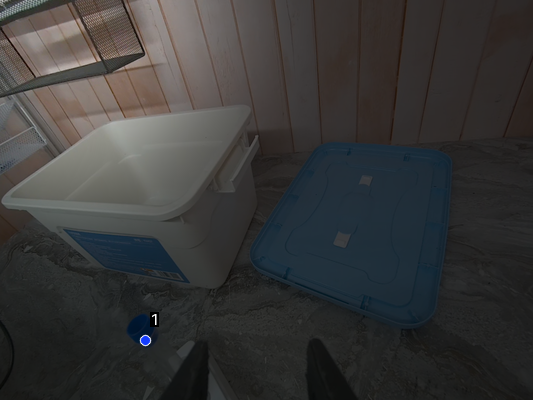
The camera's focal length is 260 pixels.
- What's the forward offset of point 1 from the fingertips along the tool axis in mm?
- 58mm
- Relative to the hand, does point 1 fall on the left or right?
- Left
